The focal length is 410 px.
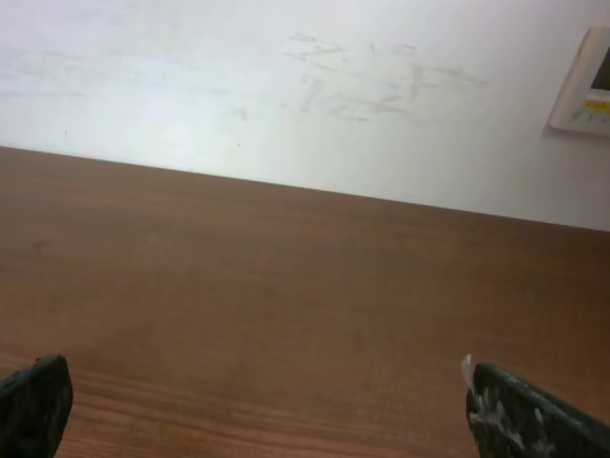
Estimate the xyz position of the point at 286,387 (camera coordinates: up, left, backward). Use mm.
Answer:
(-117, 14, -304)

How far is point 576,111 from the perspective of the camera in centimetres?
56.9

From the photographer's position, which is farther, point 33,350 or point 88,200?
point 88,200

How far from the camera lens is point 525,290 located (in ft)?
1.555

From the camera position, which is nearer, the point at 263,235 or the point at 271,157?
the point at 263,235

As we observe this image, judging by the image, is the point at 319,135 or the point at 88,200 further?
the point at 319,135

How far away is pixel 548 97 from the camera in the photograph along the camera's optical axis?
0.568m

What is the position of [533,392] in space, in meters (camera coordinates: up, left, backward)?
(-0.030, -0.041, -0.078)

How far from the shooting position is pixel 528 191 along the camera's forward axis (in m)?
0.633

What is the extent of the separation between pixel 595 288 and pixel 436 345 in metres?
0.257

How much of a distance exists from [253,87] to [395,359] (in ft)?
1.315

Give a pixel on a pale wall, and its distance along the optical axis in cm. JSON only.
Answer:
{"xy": [188, 75], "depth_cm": 55.7}

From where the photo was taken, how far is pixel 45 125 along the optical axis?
591mm

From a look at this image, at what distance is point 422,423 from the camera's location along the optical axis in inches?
11.69

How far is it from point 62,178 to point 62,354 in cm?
33.6

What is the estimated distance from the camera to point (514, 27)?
0.529 m

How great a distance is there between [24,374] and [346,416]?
9.96 inches

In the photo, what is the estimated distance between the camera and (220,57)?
0.546 metres
